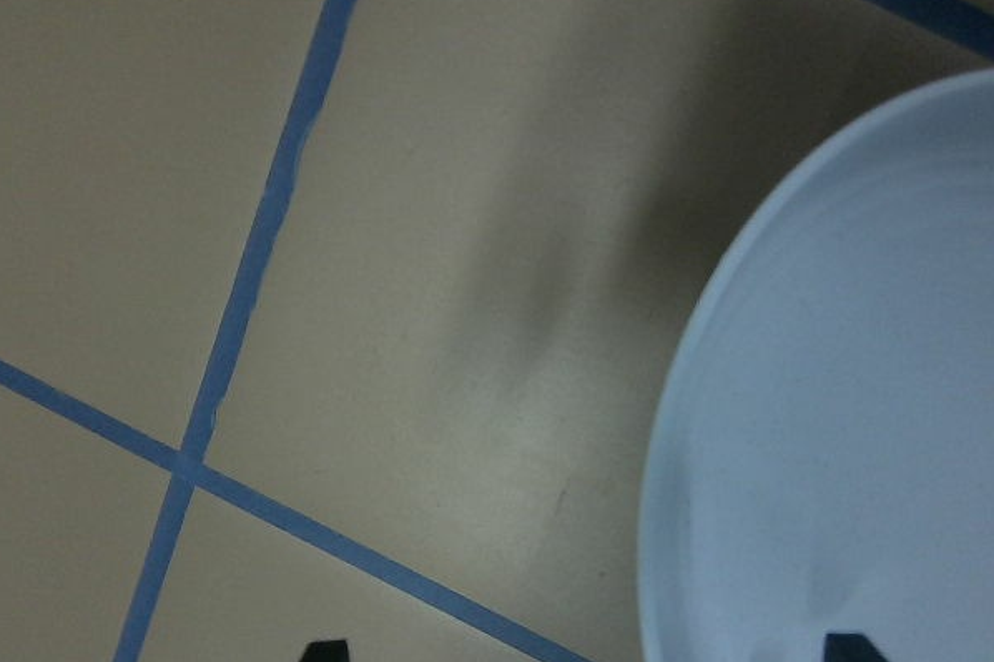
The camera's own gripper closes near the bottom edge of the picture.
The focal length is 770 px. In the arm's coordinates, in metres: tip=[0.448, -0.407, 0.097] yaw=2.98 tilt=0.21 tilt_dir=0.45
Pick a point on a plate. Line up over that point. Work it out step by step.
Plate: pixel (846, 474)
Spot straight below the gripper: (612, 478)
Offset right in the image ≈ 0.070 m
Offset up in the image ≈ 0.009 m
Image right, in the arm's axes = (cos(yaw), sin(yaw)) = (cos(2.98), sin(2.98)) = (-0.987, 0.161)
Image up, in the arm's axes = (-sin(yaw), cos(yaw)) = (-0.161, -0.987)
Move = offset right · image right + offset up · image up = 0.070 · (-0.987, 0.161) + 0.009 · (-0.161, -0.987) = (-0.071, 0.002) m
New position = tip + move = (0.448, -0.407) + (-0.071, 0.002) = (0.377, -0.405) m
Distance to move = √((-0.071)² + 0.002²) = 0.071 m
Lined up already (within 0.02 m)? 0.071 ≥ 0.02, so no
